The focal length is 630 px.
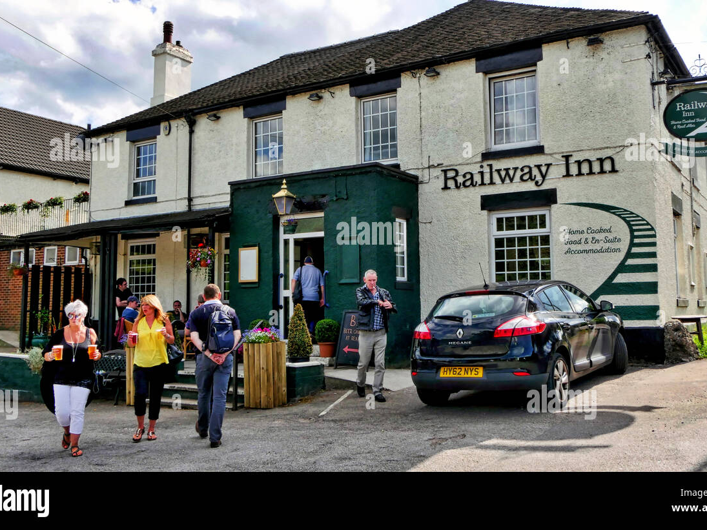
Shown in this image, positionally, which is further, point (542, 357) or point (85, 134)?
point (85, 134)

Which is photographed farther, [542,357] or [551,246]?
[551,246]

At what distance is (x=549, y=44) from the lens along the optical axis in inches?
493

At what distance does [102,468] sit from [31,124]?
997 inches

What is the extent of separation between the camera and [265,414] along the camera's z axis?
9032mm

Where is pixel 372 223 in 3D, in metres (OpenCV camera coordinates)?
(0.37, -0.82, 12.38)

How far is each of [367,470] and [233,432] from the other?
277 cm

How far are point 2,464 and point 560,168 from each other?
1040 centimetres

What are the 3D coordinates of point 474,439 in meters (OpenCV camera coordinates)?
(1.26, 1.83, 6.54)

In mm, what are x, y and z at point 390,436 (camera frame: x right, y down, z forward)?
(411, 1915, 6987)

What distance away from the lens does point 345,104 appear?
49.1 feet

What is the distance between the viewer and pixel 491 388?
24.6 feet

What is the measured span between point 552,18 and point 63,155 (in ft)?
71.9

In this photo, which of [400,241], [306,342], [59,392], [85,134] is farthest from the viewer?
[85,134]

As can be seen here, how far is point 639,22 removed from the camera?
1142 centimetres

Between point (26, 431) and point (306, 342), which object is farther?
point (306, 342)

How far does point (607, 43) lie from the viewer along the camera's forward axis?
11952mm

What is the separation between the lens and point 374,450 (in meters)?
6.40

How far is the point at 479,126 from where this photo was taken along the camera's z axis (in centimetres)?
1322

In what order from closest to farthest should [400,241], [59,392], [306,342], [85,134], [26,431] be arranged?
[59,392] < [26,431] < [306,342] < [400,241] < [85,134]

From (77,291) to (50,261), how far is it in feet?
19.6

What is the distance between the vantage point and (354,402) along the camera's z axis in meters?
9.37

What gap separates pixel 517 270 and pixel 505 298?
5.04 meters
